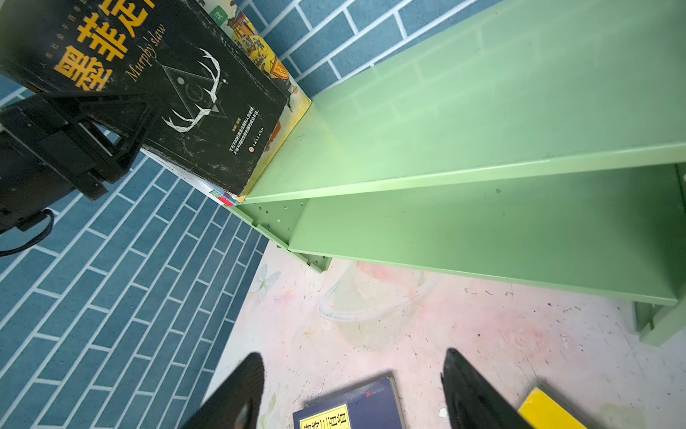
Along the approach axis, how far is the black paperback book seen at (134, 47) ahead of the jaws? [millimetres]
Along where the gripper points, the separation between its tips and the black paperback book seen at (134, 47) is 210 millimetres.
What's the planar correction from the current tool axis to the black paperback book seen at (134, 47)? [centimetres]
The in-plane displacement from the gripper axis to the black paperback book seen at (134, 47) amounts to 19.6 centimetres left and 12.4 centimetres up.
